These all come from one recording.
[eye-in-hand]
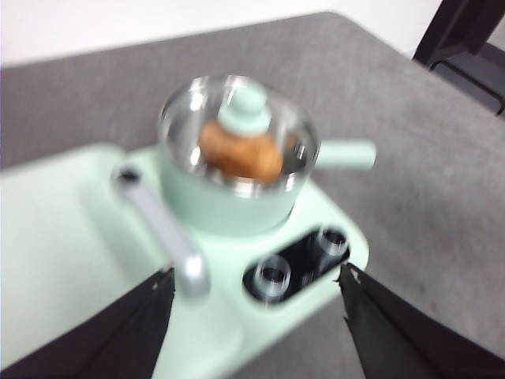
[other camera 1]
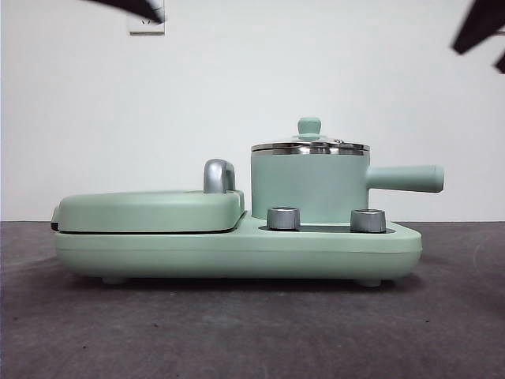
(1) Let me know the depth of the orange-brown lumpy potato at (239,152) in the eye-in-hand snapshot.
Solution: 350 mm
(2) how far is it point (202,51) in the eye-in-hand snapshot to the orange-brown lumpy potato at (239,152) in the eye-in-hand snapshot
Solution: 419 mm
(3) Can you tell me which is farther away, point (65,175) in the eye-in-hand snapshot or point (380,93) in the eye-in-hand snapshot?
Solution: point (380,93) in the eye-in-hand snapshot
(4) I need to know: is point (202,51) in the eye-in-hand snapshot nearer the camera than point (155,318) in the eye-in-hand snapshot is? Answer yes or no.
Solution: no
